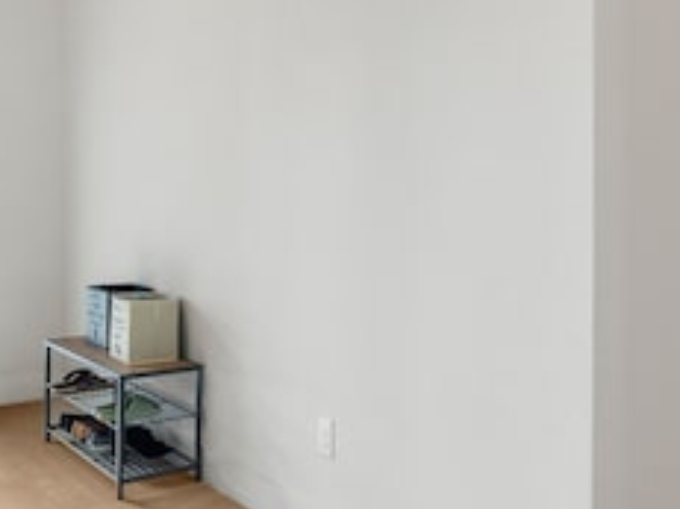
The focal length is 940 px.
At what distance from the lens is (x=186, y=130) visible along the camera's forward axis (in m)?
3.81

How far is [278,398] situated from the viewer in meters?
3.28

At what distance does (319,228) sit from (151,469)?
132cm

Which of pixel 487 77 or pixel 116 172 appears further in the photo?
pixel 116 172

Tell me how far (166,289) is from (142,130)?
73 cm

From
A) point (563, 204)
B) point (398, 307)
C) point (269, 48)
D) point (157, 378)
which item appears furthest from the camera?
point (157, 378)

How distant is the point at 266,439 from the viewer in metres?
3.34

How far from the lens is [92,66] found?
467 centimetres

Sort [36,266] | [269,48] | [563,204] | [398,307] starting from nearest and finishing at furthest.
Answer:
[563,204], [398,307], [269,48], [36,266]

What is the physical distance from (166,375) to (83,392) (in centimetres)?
58

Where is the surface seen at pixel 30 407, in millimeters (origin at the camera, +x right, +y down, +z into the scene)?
(-1549, 756, 4950)

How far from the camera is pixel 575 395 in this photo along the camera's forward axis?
2.14 metres

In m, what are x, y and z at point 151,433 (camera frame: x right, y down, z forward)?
(-0.77, 0.73, 4.04)

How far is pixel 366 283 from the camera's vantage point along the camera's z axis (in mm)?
2811

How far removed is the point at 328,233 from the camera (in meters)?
2.97

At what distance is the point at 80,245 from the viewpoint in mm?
4907

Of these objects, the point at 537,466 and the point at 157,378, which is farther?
the point at 157,378

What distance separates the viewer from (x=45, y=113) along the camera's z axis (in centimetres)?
500

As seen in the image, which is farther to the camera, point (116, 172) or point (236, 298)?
point (116, 172)

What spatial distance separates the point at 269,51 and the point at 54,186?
2.26 m

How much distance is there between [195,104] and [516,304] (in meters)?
1.90

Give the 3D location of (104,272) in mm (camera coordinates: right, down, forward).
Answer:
(-1126, 71, 4647)

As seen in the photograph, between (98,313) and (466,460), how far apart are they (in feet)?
7.00
